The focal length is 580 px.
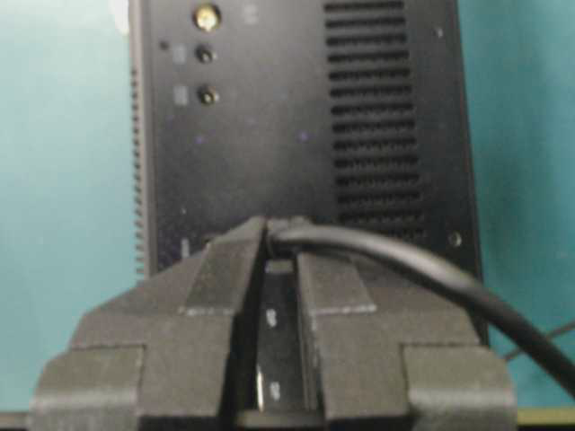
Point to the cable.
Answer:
[404, 260]

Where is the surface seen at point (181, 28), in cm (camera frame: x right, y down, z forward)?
(-3.6, -6.9, 20.6)

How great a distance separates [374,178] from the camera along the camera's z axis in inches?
8.12

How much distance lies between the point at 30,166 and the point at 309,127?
9.68 inches

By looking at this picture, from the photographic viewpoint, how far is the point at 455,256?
20.3 cm

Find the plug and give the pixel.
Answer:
(280,240)

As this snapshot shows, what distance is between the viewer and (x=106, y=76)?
0.385 metres

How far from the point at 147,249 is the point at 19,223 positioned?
0.704 ft

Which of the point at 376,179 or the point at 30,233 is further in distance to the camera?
the point at 30,233

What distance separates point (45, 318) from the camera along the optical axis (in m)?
0.370

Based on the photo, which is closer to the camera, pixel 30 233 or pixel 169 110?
pixel 169 110

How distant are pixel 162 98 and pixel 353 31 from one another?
0.235ft

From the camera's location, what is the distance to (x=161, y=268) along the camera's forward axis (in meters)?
0.200

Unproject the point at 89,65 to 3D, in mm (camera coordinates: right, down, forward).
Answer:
(-129, -104, 385)

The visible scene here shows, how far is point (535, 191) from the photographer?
388 millimetres

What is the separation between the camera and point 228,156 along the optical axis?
0.667 ft

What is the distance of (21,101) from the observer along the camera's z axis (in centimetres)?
38.2

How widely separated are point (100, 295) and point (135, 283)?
0.023 m
